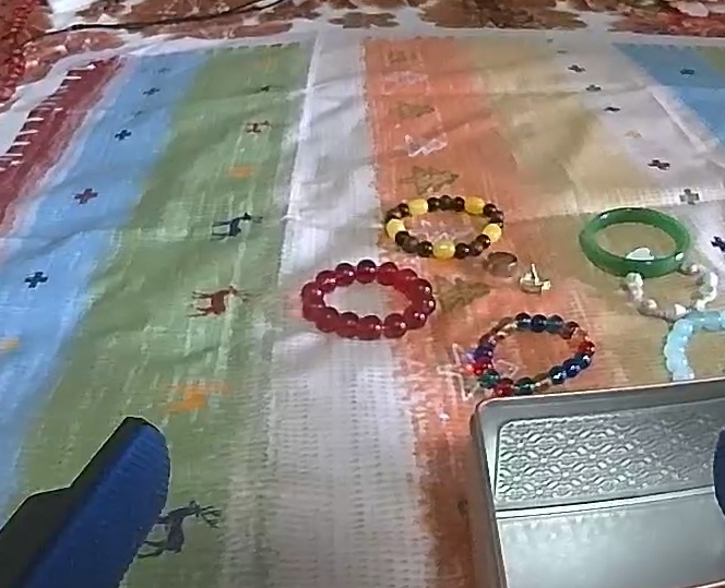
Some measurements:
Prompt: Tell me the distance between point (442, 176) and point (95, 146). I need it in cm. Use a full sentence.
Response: The estimated distance from point (95, 146) to point (442, 176) is 32.0cm.

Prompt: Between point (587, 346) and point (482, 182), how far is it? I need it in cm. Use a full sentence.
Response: Point (587, 346) lies at a distance from point (482, 182) of about 19.0cm.

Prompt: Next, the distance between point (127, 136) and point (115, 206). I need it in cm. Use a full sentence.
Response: A string stretched from point (127, 136) to point (115, 206) would measure 13.1cm.

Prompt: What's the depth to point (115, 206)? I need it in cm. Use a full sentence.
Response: Along the camera's viewing axis, point (115, 206) is 48.5cm out.

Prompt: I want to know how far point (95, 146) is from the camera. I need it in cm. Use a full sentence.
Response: The camera is separated from point (95, 146) by 57.4cm.

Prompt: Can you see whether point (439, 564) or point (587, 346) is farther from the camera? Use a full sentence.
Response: In this photo, of point (439, 564) and point (587, 346), the more distant one is point (587, 346).

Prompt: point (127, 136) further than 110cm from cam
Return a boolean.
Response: False

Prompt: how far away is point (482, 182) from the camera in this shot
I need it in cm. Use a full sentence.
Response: The estimated depth of point (482, 182) from the camera is 49.3cm.

